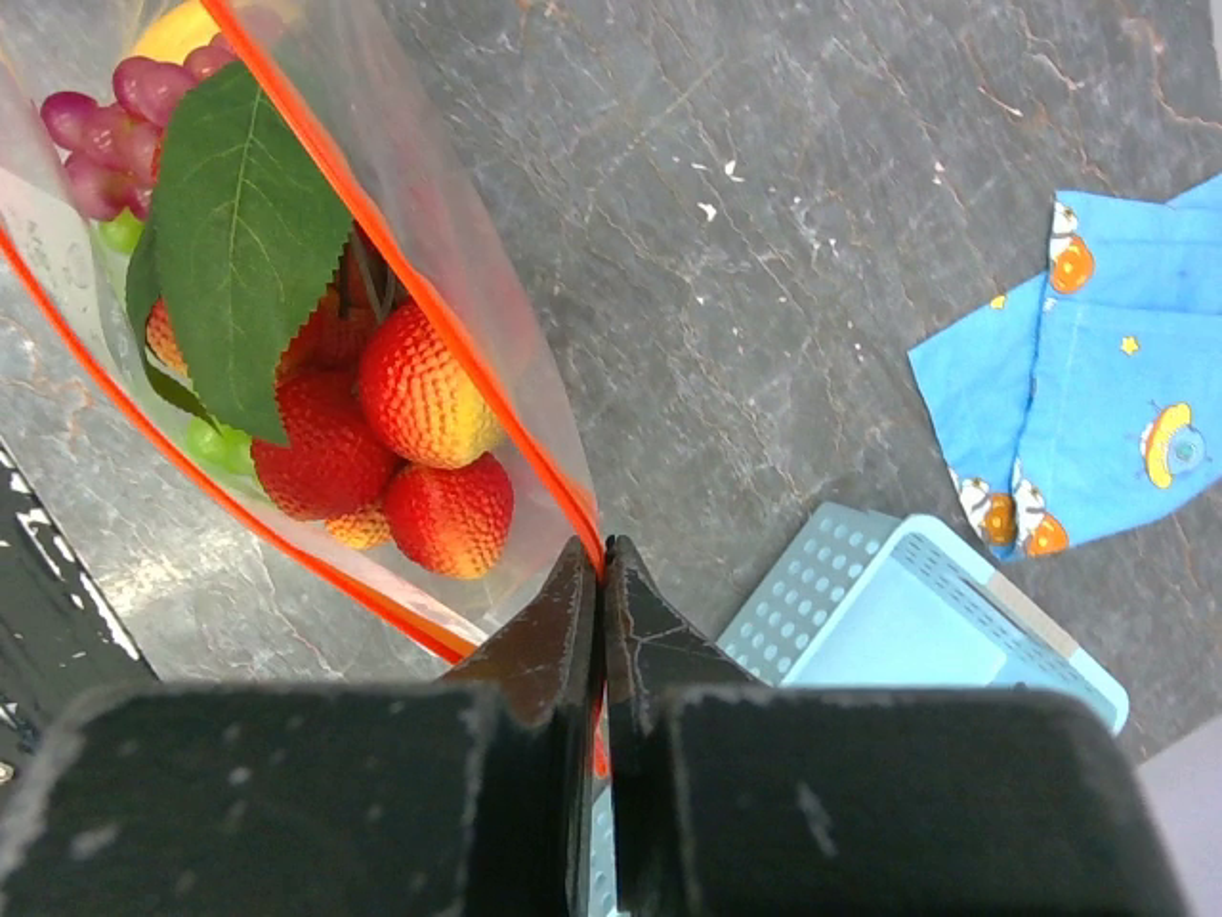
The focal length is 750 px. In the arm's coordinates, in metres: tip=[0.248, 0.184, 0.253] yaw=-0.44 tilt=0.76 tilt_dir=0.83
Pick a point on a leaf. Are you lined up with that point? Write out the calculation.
Leaf: pixel (252, 224)
Spot straight below the gripper: (475, 414)
Offset right in the image ≈ -0.064 m
Offset up in the image ≈ 0.063 m
Image right, in the arm's axes = (cos(yaw), sin(yaw)) = (cos(-0.44), sin(-0.44)) = (0.905, -0.426)
Image up, in the arm's axes = (-sin(yaw), cos(yaw)) = (0.426, 0.905)
Move = offset right × image right + offset up × image up = -0.064 × (0.905, -0.426) + 0.063 × (0.426, 0.905) = (-0.031, 0.084) m
New position = tip + move = (0.248, 0.184) + (-0.031, 0.084) = (0.217, 0.268) m
Distance to move = √((-0.031)² + 0.084²) = 0.090 m
Lined up (within 0.02 m)? 0.090 ≥ 0.02, so no
